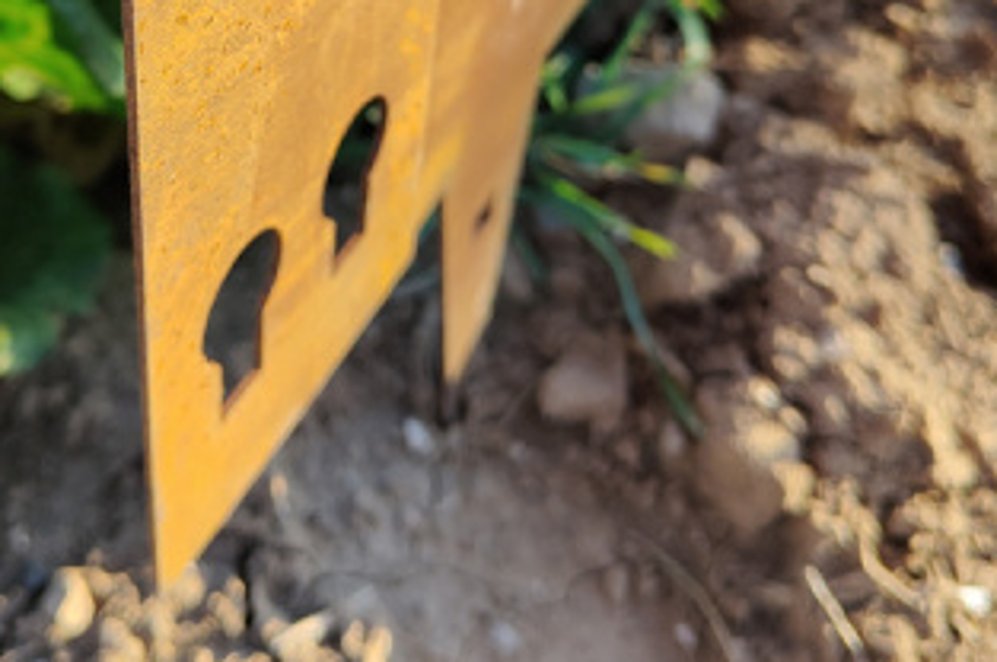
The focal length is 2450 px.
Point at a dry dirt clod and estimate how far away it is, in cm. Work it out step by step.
Pixel: (587, 383)
Opposite edges: (552, 418), (622, 335)
Span in pixels = √((622 - 552)² + (418 - 335)²) = 109 px
True span ≈ 2.2 cm
Depth = focal length × true span / span in pixels = 2450 × 2.2 / 109 = 49.4 cm
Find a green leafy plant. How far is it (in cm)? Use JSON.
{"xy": [609, 160], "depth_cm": 52.3}
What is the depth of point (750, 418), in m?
0.469
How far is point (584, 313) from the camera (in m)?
0.504
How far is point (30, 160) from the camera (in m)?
0.516
